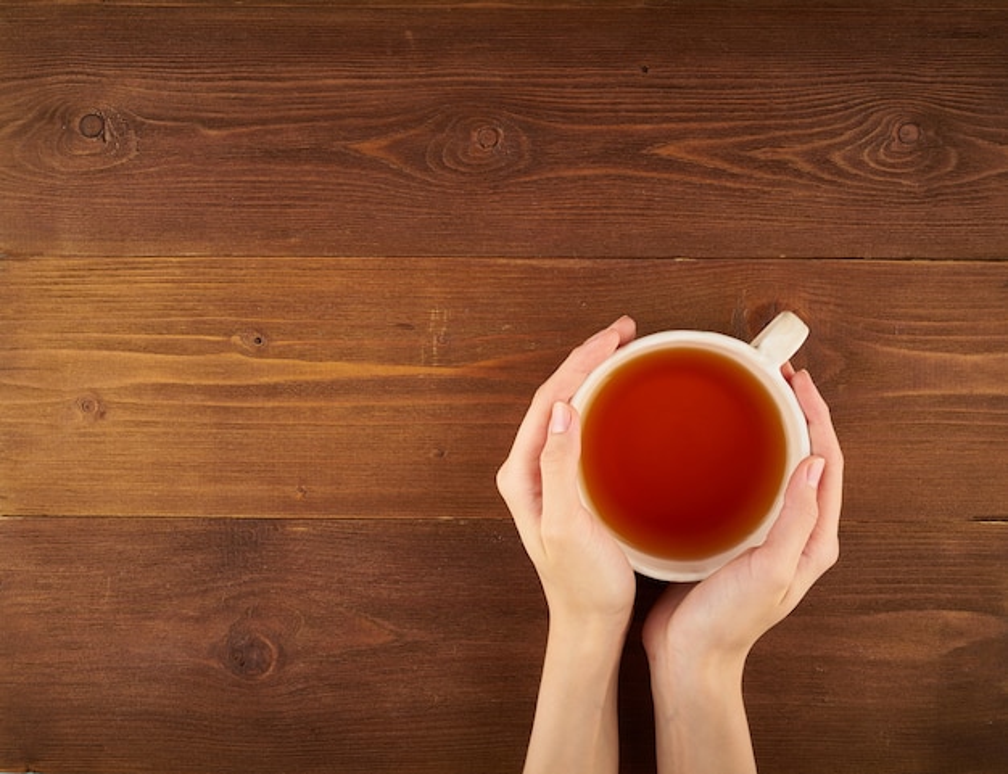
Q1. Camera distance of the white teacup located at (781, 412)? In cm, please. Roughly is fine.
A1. Somewhere near 52 centimeters.

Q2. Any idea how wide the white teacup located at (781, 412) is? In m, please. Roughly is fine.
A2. Around 0.09 meters across.

